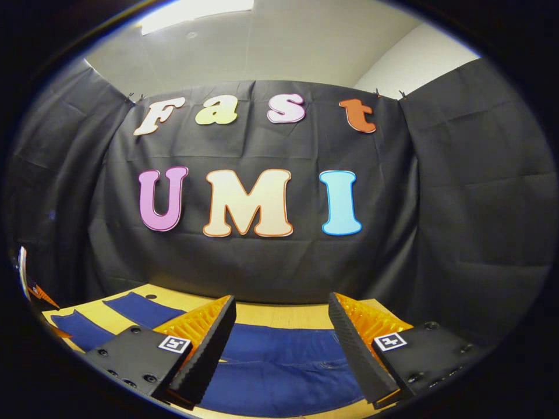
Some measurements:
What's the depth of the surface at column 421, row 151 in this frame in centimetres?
Roughly 73.6 cm
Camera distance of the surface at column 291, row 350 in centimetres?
Roughly 36.6 cm
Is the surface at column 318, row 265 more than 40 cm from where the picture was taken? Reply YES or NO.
YES
